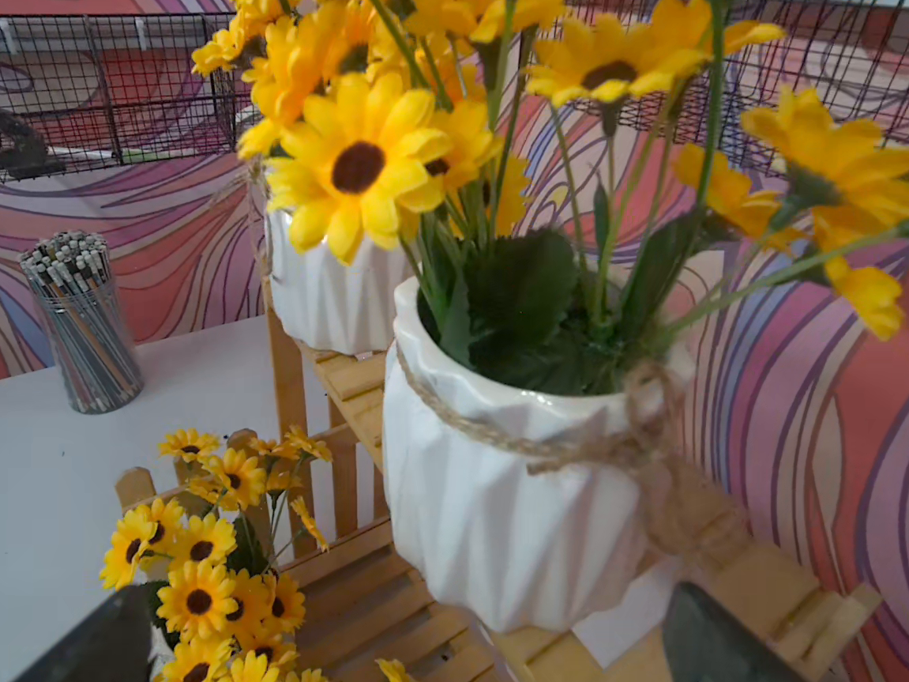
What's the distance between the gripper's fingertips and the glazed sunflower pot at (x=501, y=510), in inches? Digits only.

1.7

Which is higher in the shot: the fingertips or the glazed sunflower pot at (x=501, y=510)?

the glazed sunflower pot at (x=501, y=510)

